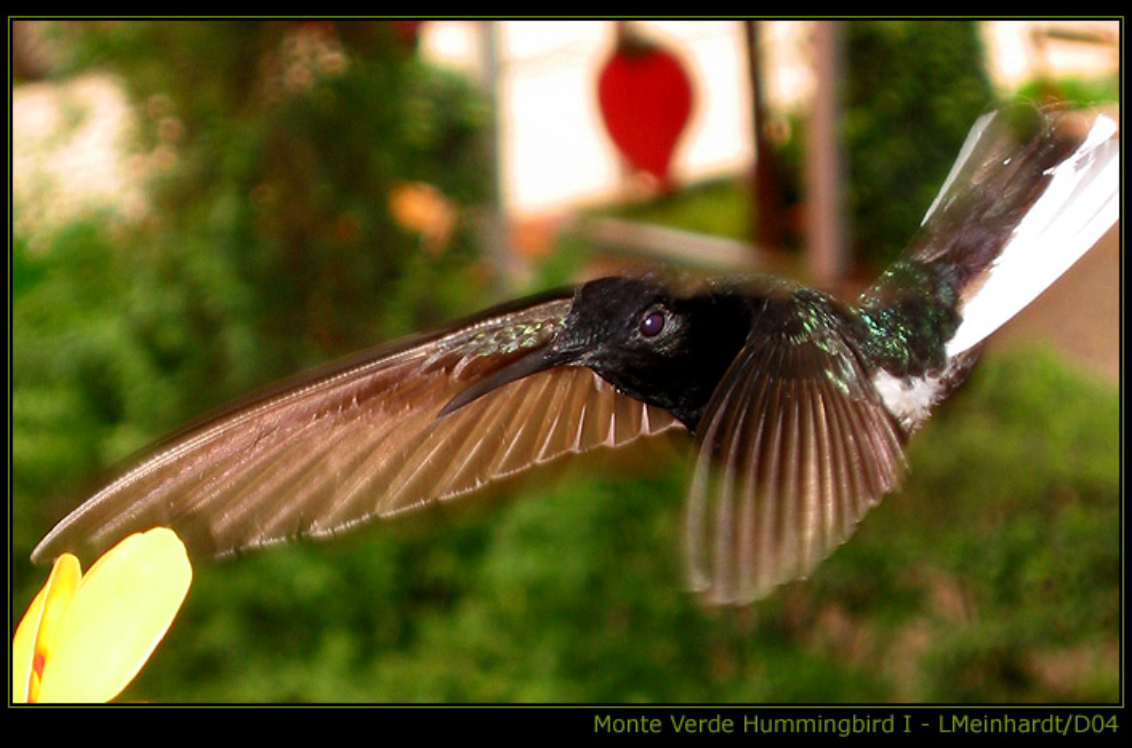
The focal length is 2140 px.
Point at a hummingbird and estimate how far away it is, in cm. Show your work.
Position in the image: (641, 378)
Endpoints: (32, 554), (1113, 218)
Size in the image = √((1113 - 32)² + (554 - 218)²) = 1132 px
Physical size ≈ 13.0 cm
Depth = focal length × physical size / size in the image = 2140 × 13.0 / 1132 = 24.6 cm
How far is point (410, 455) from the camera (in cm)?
25.9
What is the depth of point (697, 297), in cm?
24.5
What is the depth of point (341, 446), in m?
0.253
